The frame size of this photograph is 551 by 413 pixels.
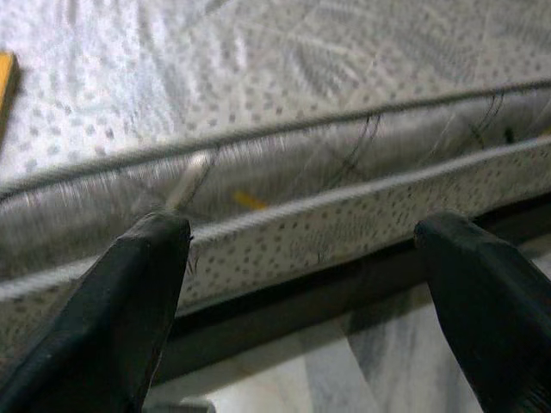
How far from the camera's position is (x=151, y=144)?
0.823 ft

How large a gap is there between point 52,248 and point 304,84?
0.234 metres

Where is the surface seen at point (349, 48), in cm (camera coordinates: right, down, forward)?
(7.6, -15.8, 35.7)

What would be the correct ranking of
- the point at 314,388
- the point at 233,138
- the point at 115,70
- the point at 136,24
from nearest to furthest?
the point at 233,138 → the point at 115,70 → the point at 136,24 → the point at 314,388

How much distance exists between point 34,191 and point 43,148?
0.037 m

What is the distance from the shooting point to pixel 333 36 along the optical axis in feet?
1.217

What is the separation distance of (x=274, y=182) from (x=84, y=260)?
0.150 metres

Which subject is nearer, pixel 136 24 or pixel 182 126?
pixel 182 126

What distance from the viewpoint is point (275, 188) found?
0.926 feet

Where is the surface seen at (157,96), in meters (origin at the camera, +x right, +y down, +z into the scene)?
(-0.096, -0.087, 0.286)

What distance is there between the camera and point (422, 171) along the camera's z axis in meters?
0.335

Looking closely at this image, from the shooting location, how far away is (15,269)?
0.778ft

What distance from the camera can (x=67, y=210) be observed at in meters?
0.231

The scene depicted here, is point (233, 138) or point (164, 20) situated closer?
point (233, 138)

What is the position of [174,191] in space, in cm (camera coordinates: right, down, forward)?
(-7.2, -0.9, 25.2)

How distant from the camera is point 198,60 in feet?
1.059

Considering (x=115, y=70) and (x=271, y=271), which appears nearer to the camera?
(x=115, y=70)

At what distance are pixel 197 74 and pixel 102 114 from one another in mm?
88

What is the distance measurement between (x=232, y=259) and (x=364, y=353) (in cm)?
37.5

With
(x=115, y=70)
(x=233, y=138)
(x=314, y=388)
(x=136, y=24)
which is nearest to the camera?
(x=233, y=138)

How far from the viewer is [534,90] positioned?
0.351 m

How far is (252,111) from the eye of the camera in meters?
0.283

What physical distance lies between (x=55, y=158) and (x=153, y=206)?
0.071m
